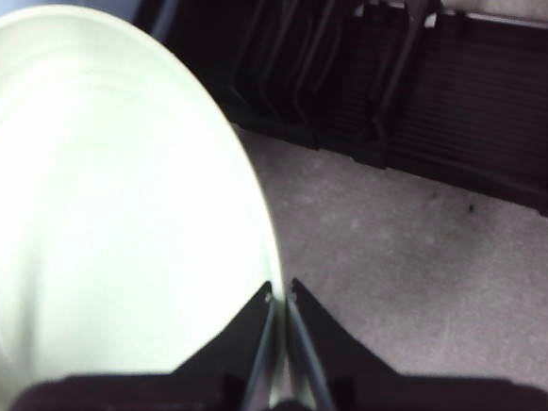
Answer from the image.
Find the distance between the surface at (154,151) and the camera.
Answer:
16.0 centimeters
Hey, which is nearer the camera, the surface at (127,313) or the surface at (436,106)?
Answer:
the surface at (127,313)
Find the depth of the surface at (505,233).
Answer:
26.8 centimeters
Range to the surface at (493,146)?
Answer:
27.4 centimeters
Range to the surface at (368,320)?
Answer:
28.7 centimeters
